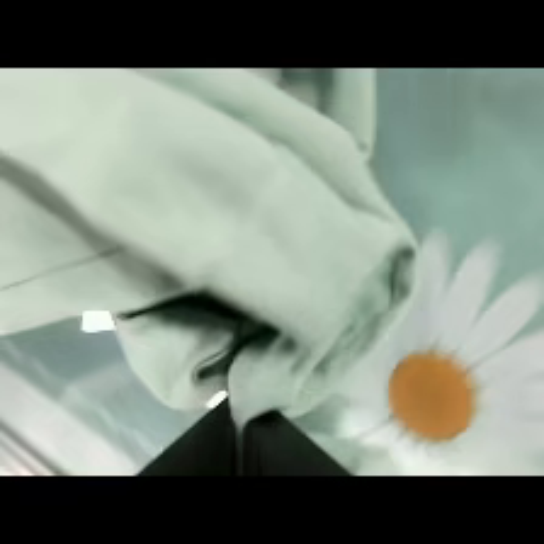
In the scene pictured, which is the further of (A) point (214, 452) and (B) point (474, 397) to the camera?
(B) point (474, 397)

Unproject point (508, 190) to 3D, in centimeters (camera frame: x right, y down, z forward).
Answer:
(10.4, -4.3, 21.3)

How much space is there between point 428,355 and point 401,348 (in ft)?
0.038

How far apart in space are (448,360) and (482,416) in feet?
0.089

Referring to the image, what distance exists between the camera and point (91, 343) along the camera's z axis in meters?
0.390

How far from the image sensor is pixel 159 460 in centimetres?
14.0

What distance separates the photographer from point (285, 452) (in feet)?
0.475

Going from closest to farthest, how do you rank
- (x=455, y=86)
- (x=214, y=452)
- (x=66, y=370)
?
(x=214, y=452) → (x=455, y=86) → (x=66, y=370)

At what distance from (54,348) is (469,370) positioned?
0.978 feet

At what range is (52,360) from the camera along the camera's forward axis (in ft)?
1.394

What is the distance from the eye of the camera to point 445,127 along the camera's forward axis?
0.726 ft

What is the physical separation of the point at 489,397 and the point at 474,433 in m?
0.019

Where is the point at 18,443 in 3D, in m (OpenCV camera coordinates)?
(-0.190, 0.123, 0.486)

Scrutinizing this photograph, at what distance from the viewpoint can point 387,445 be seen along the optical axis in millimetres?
269

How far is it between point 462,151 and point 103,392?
0.919 ft

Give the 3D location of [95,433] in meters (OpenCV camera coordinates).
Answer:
(-0.103, 0.097, 0.411)

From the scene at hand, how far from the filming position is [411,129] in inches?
8.98

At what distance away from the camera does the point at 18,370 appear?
1.506 ft

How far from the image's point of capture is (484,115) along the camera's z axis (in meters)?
0.210

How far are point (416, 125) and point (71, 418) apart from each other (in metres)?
0.324

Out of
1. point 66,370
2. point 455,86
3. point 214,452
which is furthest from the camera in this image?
point 66,370

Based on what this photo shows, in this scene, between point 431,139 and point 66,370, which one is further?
point 66,370

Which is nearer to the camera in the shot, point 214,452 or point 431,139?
point 214,452
